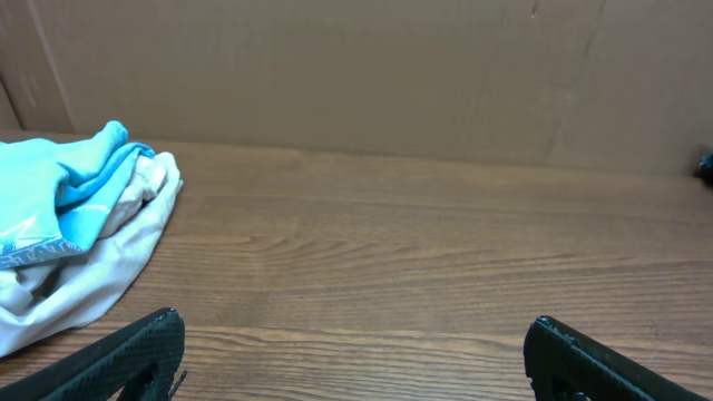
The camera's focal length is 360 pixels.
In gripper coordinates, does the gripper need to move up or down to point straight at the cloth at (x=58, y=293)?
down

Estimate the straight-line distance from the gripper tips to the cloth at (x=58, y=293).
0.27 meters

